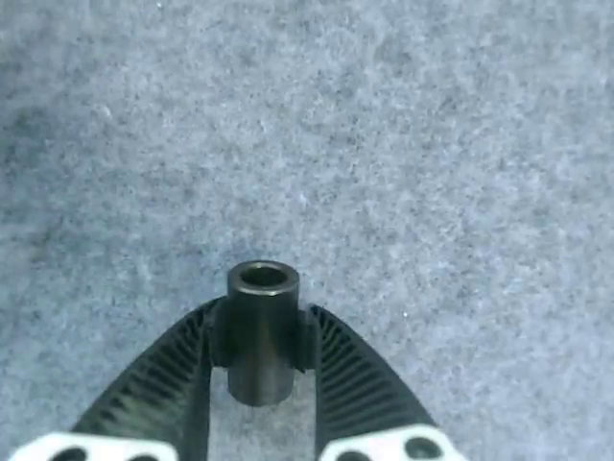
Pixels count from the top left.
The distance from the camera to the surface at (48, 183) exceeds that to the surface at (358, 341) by 3 cm.
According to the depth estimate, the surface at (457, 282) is 13 cm from the camera.
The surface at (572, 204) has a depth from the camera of 12 cm.
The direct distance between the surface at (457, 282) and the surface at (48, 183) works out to 13 cm.
